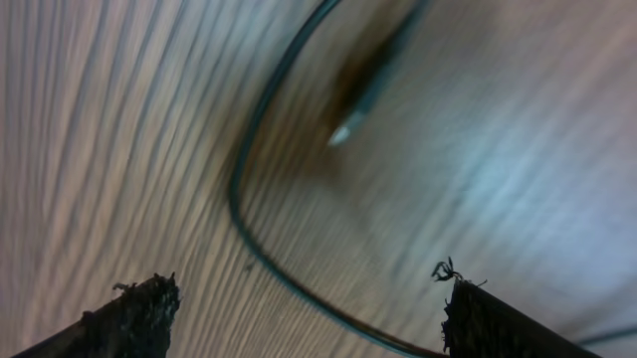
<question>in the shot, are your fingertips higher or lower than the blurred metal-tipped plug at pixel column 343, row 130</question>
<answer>lower</answer>
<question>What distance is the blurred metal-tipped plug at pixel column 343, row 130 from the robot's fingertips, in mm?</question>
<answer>~70 millimetres</answer>
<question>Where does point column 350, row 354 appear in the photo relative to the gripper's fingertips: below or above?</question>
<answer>below</answer>
